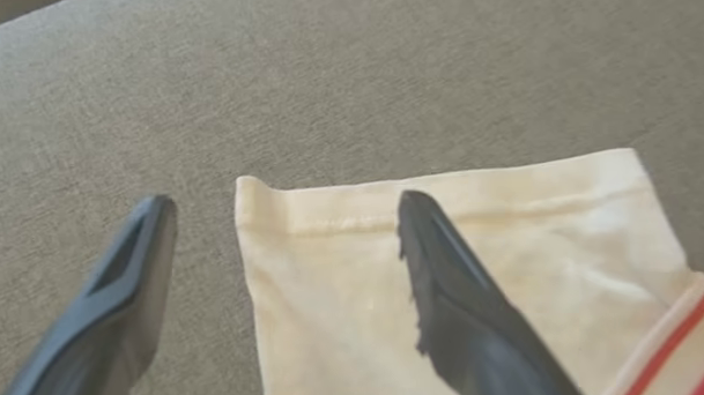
Report the depth value at the spot at (533, 163). Measure in metres.

Looks like 0.198 m.

What's the camera depth reading for the spot at (488, 327) in metres?

I'd estimate 0.077 m.

Distance, the spot at (335, 256) to the spot at (540, 229) in metres?

It's about 0.066 m.

